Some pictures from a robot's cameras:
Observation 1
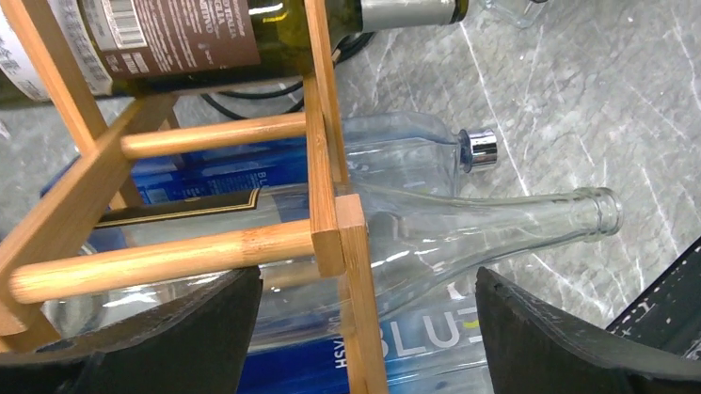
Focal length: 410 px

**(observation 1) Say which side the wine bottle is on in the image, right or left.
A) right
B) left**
B

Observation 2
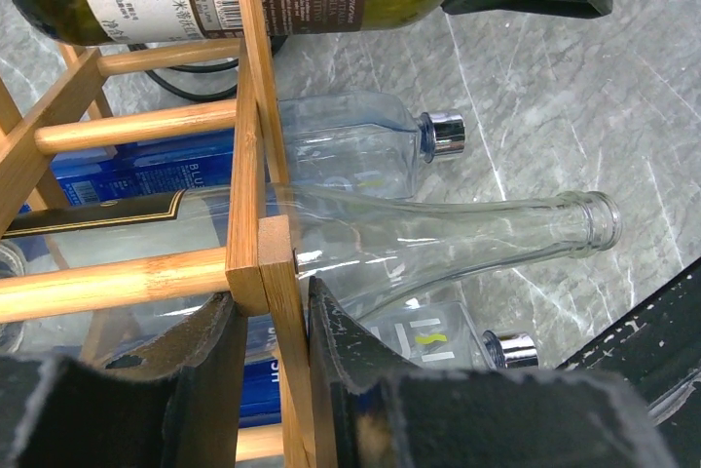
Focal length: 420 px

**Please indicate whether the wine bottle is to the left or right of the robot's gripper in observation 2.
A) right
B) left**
B

